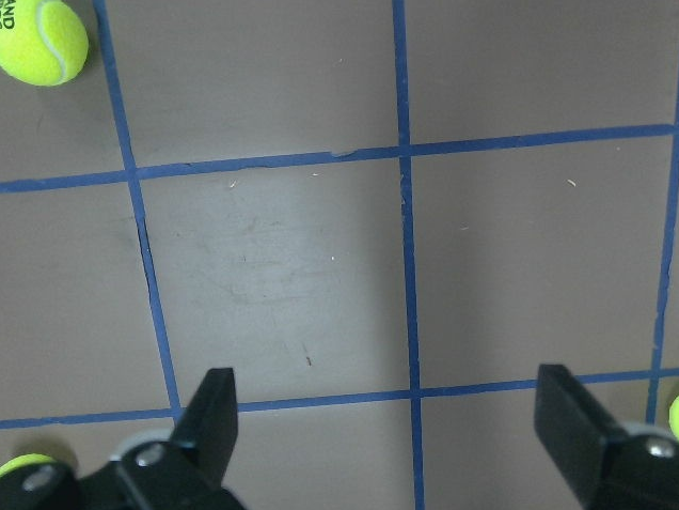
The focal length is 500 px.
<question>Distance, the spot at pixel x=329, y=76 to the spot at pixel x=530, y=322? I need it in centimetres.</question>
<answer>29.5</answer>
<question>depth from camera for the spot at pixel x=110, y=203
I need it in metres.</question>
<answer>0.449</answer>
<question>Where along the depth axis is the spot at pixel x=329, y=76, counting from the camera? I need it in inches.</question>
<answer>16.5</answer>
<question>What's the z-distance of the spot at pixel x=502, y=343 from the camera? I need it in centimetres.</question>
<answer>48.5</answer>
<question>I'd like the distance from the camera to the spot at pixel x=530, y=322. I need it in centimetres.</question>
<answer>47.9</answer>
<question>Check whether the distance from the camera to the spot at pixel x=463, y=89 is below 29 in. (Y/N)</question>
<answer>Y</answer>
